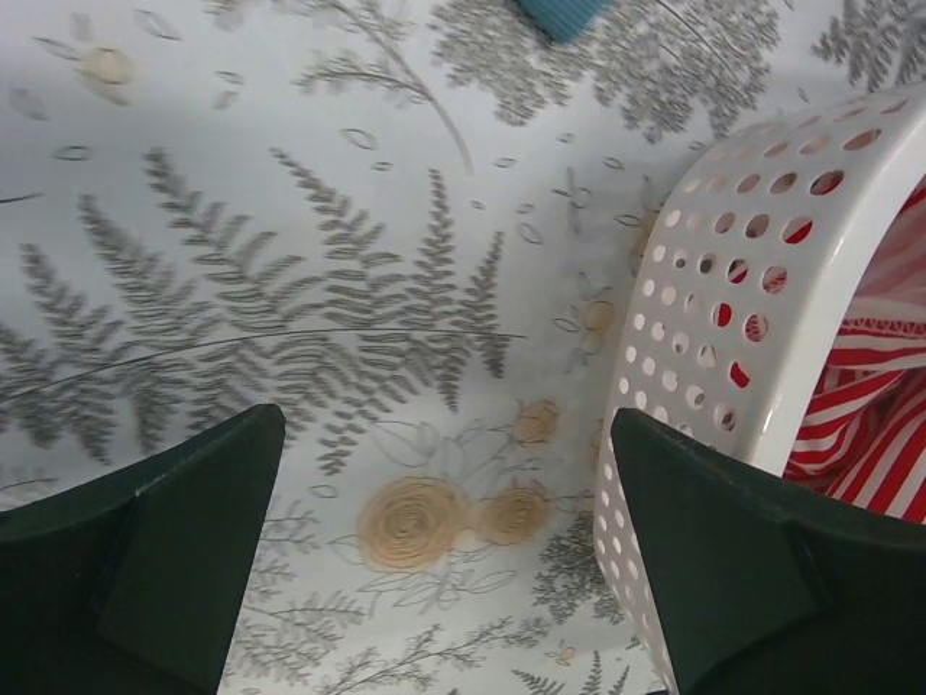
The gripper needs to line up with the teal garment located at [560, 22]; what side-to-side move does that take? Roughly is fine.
Close to 3 cm to the right.

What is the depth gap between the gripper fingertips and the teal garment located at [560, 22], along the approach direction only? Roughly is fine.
I'd say 8 cm.

